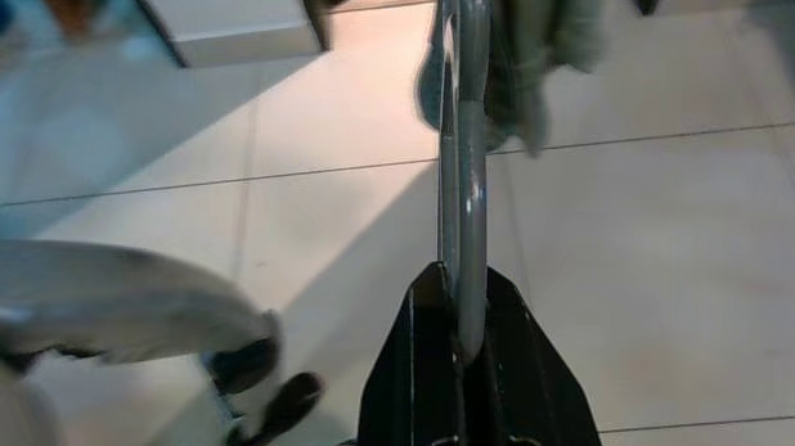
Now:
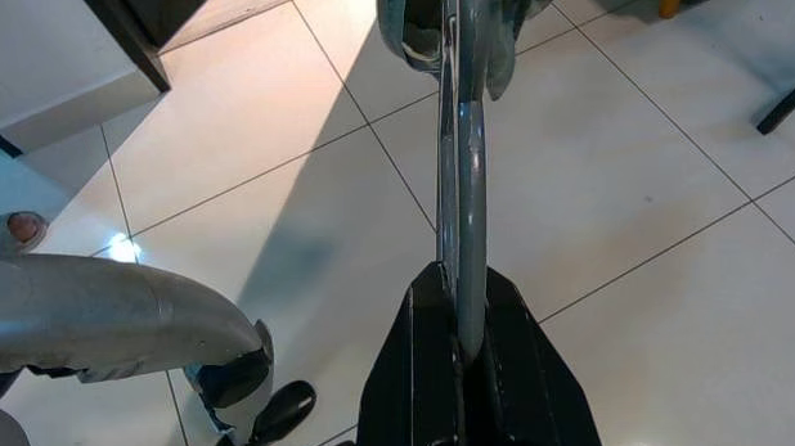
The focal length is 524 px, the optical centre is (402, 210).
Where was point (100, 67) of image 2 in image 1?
[279, 12]
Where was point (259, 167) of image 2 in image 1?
[380, 158]
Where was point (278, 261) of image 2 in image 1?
[361, 259]
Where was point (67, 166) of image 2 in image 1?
[220, 92]
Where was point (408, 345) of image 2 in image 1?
on the gripper
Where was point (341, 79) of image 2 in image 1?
hidden
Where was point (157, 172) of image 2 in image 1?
[290, 127]
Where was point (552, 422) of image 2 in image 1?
on the gripper
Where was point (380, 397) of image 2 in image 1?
on the gripper
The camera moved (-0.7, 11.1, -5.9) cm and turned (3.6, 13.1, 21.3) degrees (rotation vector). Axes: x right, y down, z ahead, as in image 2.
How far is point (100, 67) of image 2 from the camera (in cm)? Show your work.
Same point in image 1: (279, 12)
Lens distortion: small
With the camera's turn undone = (279, 12) rotated by (-3.6, -13.1, -21.3) degrees = (84, 116)
Parallax in y = 116 - 67 = 49 px
Pixels from centre = 116 - 210 = -94 px
Depth = (focal length * move down - pixels from centre * move ahead) / parallax = (524 * 11.1 - (-94) * (-5.9)) / 49 = (5816.4 - 554.6) / 49 = 5261.8 / 49 = 107.4 cm
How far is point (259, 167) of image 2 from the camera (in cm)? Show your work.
Same point in image 1: (380, 158)
Lens distortion: small
With the camera's turn undone = (380, 158) rotated by (-3.6, -13.1, -21.3) degrees = (248, 224)
Parallax in y = 224 - 167 = 57 px
Pixels from centre = 224 - 210 = 14 px
Depth = (focal length * move down - pixels from centre * move ahead) / parallax = (524 * 11.1 - 14 * (-5.9)) / 57 = (5816.4 - (-82.6)) / 57 = 5899 / 57 = 103.5 cm
